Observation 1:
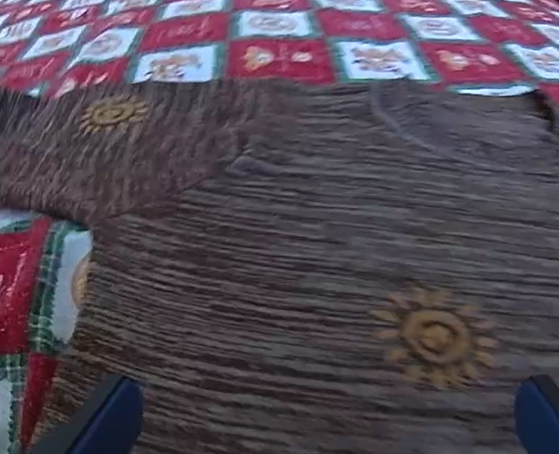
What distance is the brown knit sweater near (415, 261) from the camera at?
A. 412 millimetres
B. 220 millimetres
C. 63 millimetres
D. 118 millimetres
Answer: B
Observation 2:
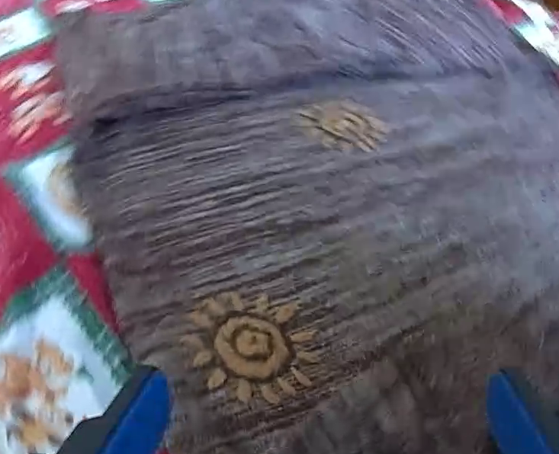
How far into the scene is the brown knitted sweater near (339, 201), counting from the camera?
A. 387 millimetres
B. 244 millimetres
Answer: B
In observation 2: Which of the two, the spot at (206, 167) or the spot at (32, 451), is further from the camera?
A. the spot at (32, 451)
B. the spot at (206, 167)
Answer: B
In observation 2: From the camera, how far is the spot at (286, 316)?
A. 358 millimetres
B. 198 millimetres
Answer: B
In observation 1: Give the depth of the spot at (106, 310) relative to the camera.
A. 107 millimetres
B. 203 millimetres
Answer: B
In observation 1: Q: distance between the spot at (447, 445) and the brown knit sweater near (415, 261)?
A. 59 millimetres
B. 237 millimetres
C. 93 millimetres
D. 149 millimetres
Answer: C
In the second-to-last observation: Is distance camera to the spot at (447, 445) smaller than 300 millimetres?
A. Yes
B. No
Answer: A
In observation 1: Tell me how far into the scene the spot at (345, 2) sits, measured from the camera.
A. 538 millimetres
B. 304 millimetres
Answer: A
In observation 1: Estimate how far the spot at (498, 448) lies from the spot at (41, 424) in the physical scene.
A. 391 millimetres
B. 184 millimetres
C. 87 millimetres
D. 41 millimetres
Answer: B
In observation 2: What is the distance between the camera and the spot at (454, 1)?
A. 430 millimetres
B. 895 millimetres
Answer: A
